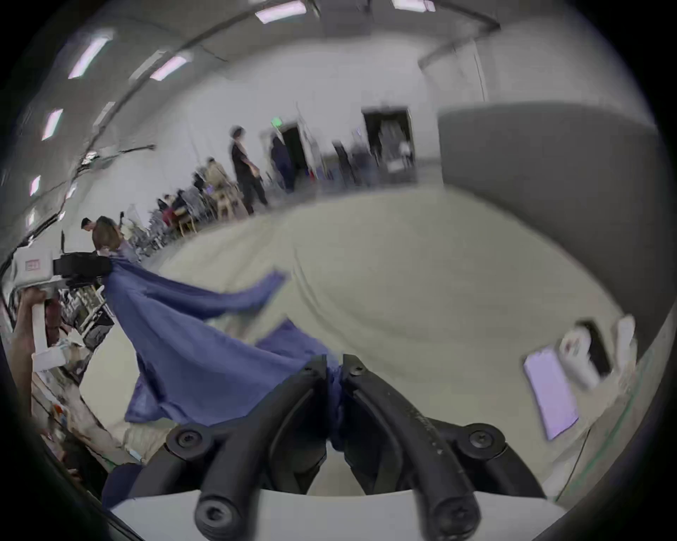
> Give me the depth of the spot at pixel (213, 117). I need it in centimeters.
roughly 472.2 centimeters
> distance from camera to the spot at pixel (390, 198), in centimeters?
roughly 113.1 centimeters
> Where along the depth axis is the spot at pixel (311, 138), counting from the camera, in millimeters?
roughly 5633 millimeters
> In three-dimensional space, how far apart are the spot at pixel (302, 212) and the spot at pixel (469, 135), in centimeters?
roughly 105.4 centimeters
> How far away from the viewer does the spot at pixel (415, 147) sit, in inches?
roughly 230.3 inches
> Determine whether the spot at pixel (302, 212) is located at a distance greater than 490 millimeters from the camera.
yes
